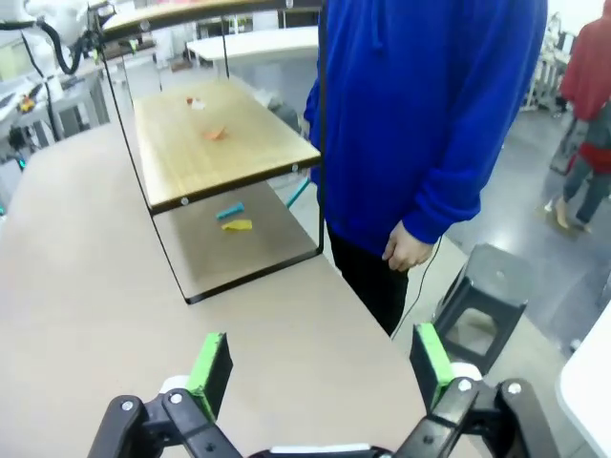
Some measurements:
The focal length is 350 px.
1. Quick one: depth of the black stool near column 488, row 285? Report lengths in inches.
Its depth is about 40.2 inches.
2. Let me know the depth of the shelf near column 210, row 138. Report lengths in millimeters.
I'd say 433 millimeters.
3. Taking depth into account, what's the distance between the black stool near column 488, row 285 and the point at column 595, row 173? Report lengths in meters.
Estimated: 1.427 meters.
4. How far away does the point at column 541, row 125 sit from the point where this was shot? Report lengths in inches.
Estimated at 124.3 inches.
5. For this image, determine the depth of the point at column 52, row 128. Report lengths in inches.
It's roughly 63.5 inches from the lens.
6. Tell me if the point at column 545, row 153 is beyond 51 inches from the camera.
yes
